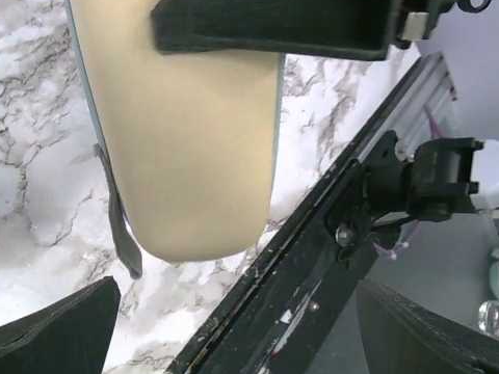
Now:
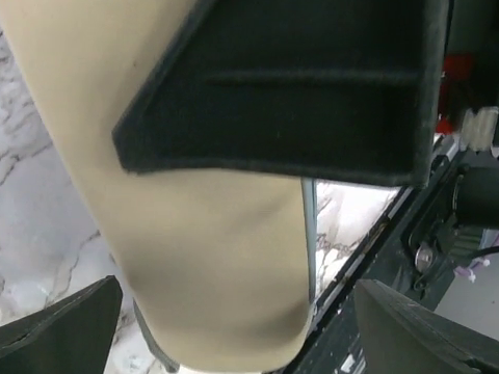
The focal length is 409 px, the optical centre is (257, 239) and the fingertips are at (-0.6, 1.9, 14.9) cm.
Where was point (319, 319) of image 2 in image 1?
[260, 279]
